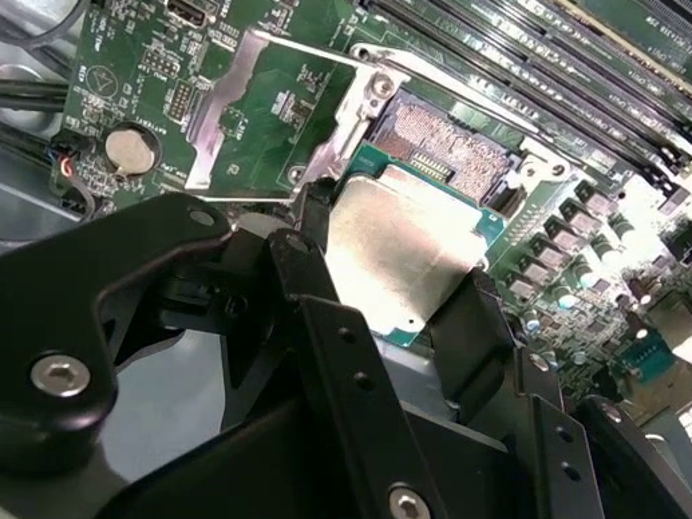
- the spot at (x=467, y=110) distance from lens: 20.8 cm
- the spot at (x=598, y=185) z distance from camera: 22.5 cm
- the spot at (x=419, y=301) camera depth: 15.7 cm
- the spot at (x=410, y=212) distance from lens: 14.0 cm
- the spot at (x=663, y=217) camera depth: 23.2 cm
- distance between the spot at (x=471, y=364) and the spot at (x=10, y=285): 10.2 cm
